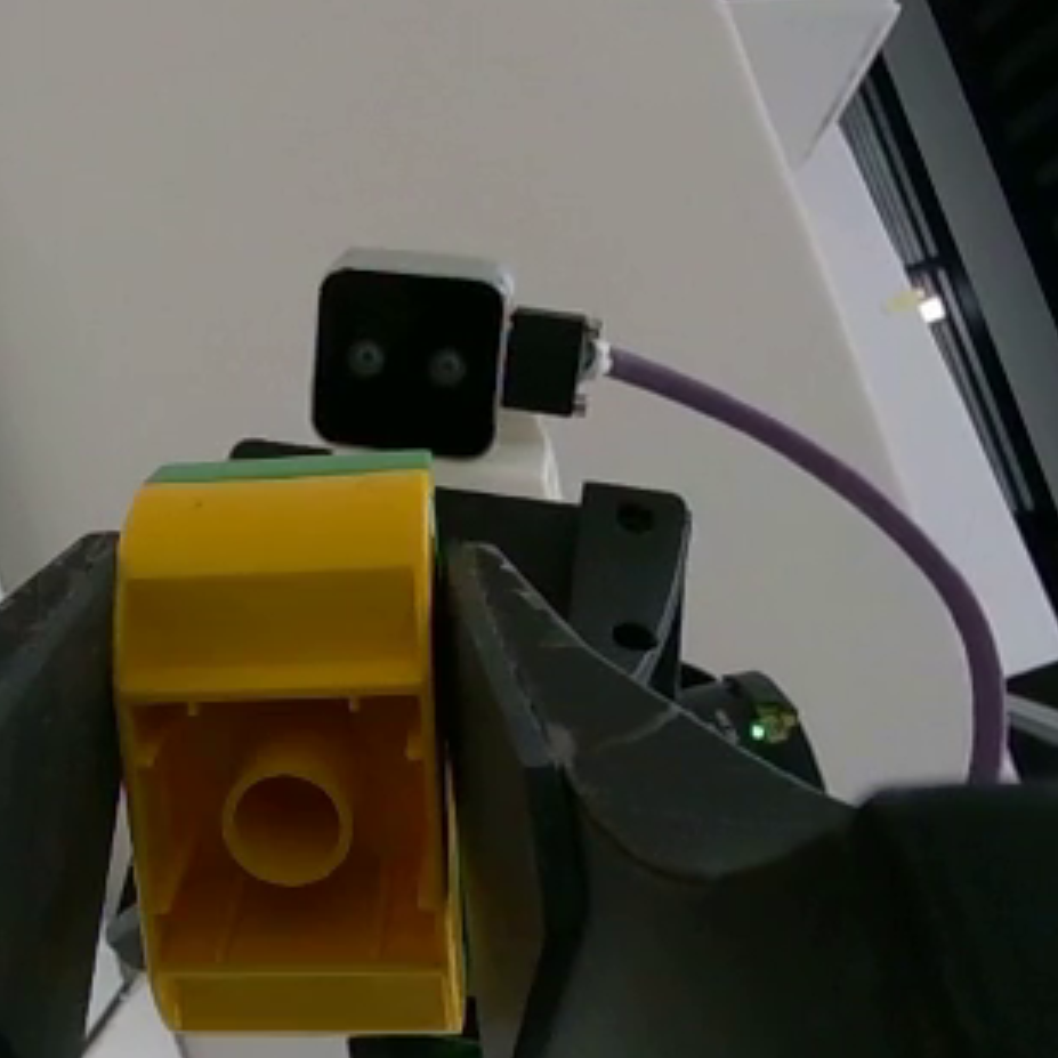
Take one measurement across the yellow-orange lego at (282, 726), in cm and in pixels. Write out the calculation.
Real span ~ 6.1 cm
Edge pixels: (265, 465), (302, 1033)
Apparent span = sqrt((302 - 265)**2 + (1033 - 465)**2) = 569 px
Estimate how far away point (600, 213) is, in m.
0.832
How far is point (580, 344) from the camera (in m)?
0.306
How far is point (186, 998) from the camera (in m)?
0.141
